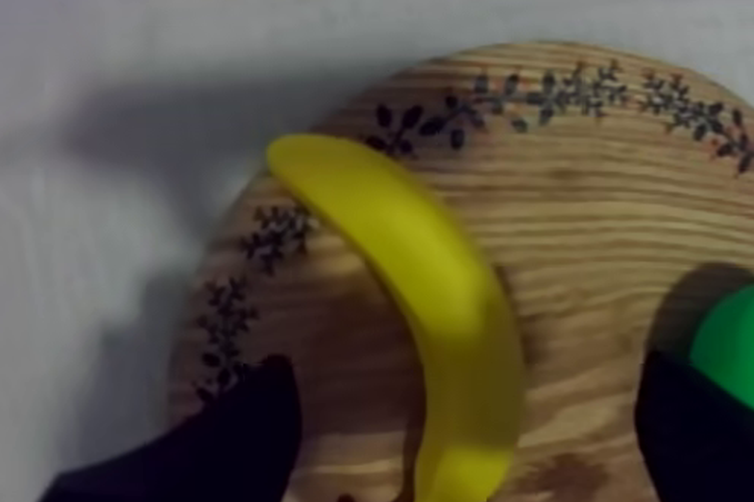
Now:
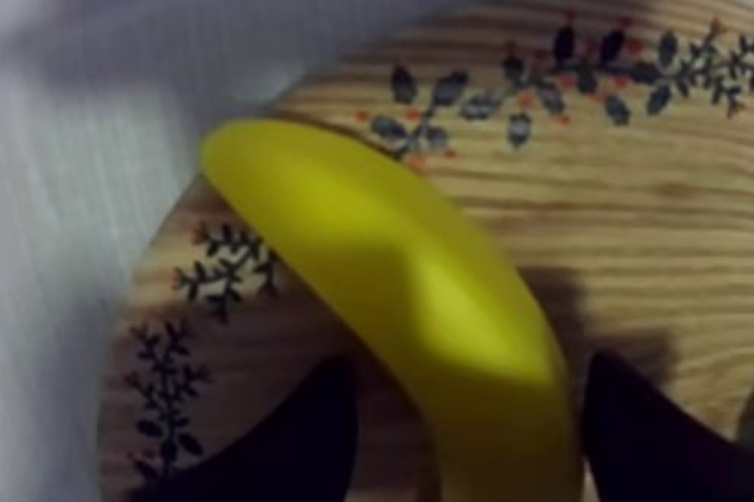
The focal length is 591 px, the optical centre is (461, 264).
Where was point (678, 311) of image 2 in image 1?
[581, 259]
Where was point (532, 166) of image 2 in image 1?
[468, 162]
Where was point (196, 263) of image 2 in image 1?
[254, 233]
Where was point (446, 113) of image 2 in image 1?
[410, 132]
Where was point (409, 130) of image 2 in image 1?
[389, 143]
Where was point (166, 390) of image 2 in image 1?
[226, 328]
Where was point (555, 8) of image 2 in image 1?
[474, 63]
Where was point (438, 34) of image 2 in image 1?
[403, 84]
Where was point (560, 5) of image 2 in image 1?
[477, 61]
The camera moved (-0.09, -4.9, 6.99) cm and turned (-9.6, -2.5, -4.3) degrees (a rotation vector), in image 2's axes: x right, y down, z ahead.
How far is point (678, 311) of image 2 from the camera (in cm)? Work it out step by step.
Match in image 1: (581, 259)
Lens distortion: too large to triangulate
Depth by eye ~ 15.4 cm
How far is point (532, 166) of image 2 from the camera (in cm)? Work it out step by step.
Match in image 1: (468, 162)
Lens distortion: small
Without the rotation = (468, 162) rotated by (9.6, 2.5, 4.3) degrees = (507, 58)
Shift in y = 58 - 166 = -108 px
Pixels from centre = 58 - 264 = -206 px
Depth = (focal length * move down - pixels from centre * move ahead) / shift = (591 * (-4.9) - (-206) * 6.99) / (-108) = (-2895.9 - (-1439.94)) / (-108) = -1455.96 / (-108) = 13.5 cm
